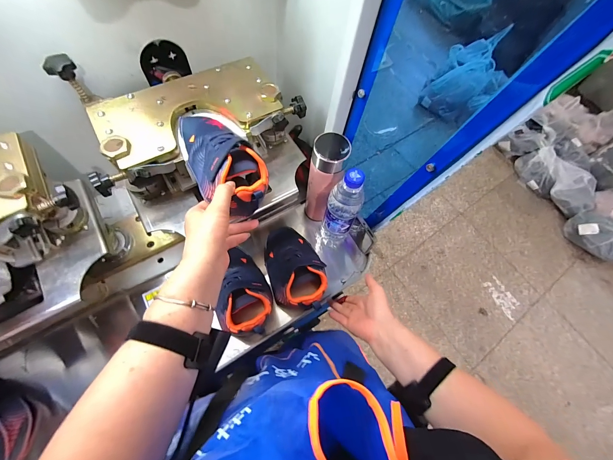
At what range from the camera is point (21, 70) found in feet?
1.240

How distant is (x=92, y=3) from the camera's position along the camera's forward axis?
36.0 centimetres

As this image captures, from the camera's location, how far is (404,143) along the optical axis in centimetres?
189.8

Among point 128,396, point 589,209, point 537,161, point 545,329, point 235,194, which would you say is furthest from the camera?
point 537,161

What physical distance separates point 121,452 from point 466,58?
2633 millimetres

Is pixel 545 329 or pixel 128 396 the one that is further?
pixel 545 329

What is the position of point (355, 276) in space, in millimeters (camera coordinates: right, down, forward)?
(108, 103, 583)

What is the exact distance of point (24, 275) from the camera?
411mm

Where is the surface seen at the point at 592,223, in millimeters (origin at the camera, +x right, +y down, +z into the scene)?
(1638, -39, 1525)

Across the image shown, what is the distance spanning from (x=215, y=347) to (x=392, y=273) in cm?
126.8

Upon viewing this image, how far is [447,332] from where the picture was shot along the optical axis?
52.84 inches

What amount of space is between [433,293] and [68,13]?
1.588 meters

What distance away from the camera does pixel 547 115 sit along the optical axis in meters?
1.979

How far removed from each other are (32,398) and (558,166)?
2.585m

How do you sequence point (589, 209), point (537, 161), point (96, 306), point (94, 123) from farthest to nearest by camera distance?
point (537, 161)
point (589, 209)
point (96, 306)
point (94, 123)

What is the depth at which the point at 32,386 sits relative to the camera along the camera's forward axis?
1.525 feet

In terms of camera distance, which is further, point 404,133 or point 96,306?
point 404,133

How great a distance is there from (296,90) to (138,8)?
0.288 m

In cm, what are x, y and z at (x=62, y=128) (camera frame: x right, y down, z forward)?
(-42.6, -17.7, 46.5)

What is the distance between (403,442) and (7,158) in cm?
57.0

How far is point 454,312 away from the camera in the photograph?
139.6 centimetres

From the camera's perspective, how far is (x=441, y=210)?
1.665 metres

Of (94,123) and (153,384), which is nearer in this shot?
(153,384)
